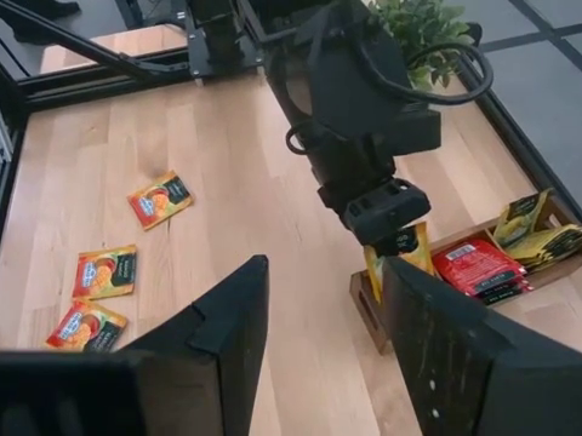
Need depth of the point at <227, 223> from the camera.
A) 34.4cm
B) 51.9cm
B
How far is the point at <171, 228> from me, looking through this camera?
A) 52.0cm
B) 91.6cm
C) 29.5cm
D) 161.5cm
A
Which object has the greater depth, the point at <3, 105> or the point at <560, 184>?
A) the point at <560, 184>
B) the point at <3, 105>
B
